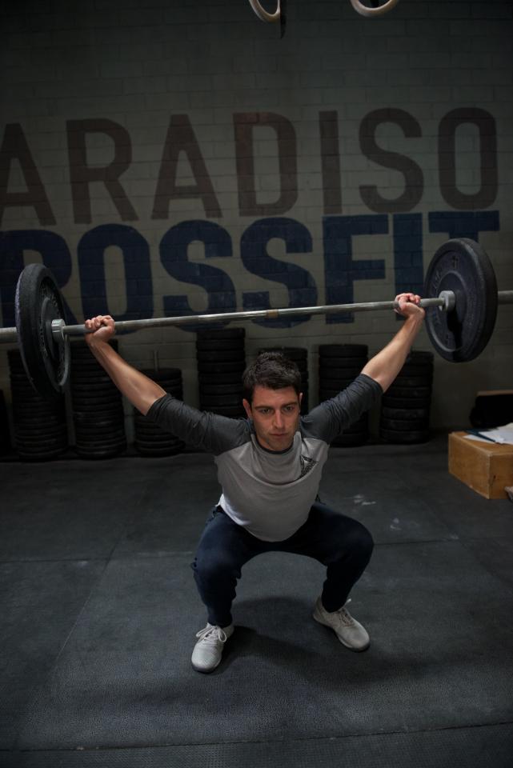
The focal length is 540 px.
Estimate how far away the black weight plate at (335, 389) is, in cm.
465.2
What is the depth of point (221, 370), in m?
4.52
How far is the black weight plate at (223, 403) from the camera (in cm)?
449.6
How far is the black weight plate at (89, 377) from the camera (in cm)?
454.7
